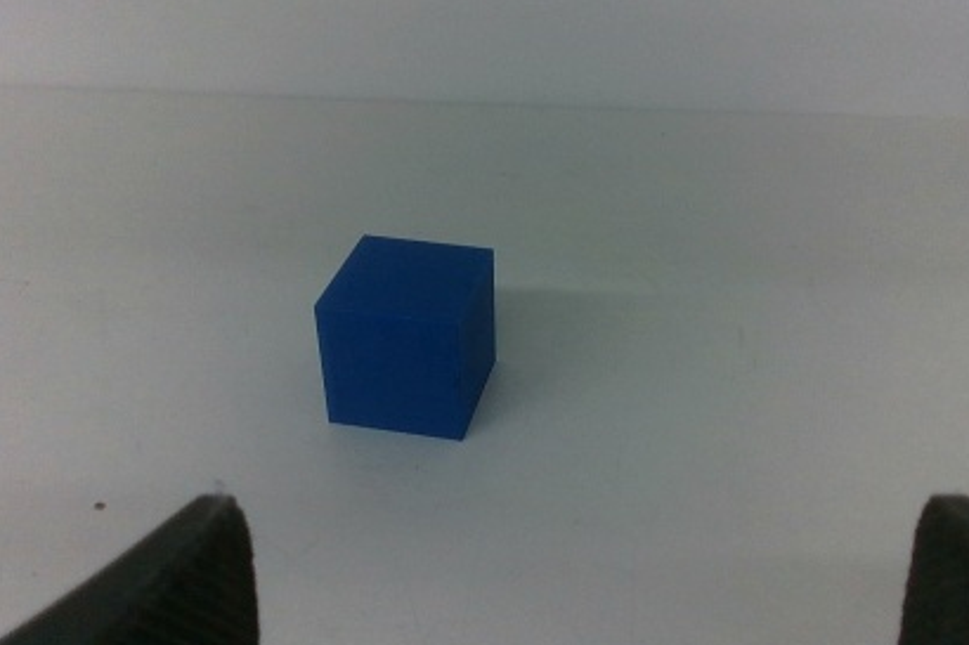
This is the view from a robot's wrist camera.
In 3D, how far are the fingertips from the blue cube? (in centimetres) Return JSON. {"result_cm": 24.2}
